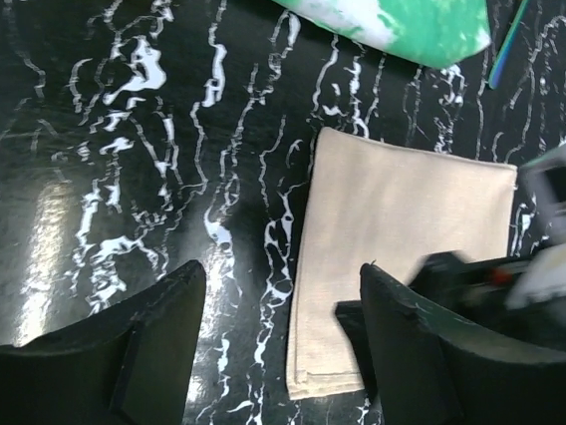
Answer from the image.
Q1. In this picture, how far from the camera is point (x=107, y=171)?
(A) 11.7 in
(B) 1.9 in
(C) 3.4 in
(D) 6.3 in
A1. (A) 11.7 in

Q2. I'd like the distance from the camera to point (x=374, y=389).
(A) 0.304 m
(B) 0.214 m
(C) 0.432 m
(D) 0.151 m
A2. (B) 0.214 m

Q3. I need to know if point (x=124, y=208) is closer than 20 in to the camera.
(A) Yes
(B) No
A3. (A) Yes

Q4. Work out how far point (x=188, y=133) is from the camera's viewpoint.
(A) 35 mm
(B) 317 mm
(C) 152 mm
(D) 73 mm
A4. (B) 317 mm

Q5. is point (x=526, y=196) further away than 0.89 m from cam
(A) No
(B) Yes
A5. (A) No

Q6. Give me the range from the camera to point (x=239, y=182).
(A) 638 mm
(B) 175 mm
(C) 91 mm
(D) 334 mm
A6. (D) 334 mm

